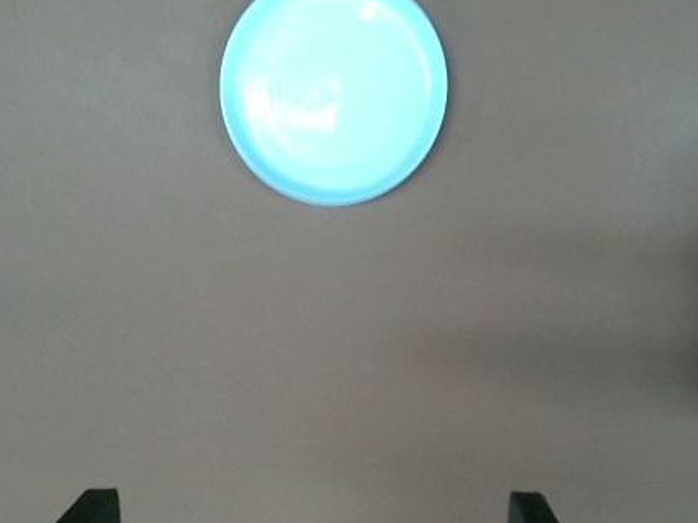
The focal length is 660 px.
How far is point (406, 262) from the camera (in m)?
0.57
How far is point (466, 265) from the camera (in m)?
0.57
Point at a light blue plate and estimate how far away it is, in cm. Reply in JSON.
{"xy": [333, 65], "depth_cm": 54.3}
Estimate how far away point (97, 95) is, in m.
0.56
